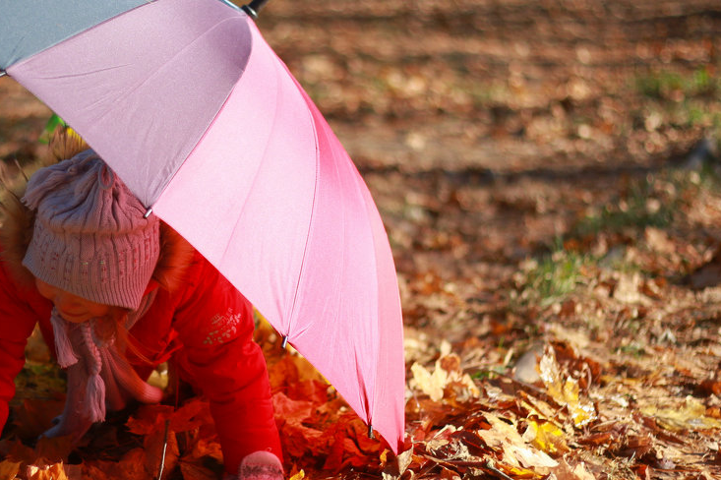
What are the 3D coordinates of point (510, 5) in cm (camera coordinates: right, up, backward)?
(206, 324, -1337)

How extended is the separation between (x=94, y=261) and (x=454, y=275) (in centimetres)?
263

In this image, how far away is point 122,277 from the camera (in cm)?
214

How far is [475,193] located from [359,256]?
3.79 m

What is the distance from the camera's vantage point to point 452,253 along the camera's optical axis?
4.84 metres

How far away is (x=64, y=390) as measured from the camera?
3.06m

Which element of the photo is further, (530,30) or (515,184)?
(530,30)

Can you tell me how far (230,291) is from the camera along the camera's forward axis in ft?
8.06

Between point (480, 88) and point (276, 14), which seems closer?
point (480, 88)

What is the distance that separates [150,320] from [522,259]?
264 cm

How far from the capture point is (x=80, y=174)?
2.16 metres

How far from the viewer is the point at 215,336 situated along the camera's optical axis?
95.1 inches

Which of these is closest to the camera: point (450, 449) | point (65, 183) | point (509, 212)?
point (65, 183)

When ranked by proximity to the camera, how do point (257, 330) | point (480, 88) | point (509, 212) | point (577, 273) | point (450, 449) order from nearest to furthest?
point (450, 449)
point (257, 330)
point (577, 273)
point (509, 212)
point (480, 88)

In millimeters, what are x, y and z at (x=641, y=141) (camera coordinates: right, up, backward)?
(1939, 687, -6807)

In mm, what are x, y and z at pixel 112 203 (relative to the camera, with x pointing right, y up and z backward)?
(-548, 82, -2066)

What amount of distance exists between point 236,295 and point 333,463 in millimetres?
573

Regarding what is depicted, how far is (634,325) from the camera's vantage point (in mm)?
3831

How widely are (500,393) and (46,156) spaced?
159 centimetres

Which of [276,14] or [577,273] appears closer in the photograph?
[577,273]

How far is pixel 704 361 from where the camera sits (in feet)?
11.6

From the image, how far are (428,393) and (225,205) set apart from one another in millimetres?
1475

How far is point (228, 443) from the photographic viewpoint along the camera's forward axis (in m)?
2.47
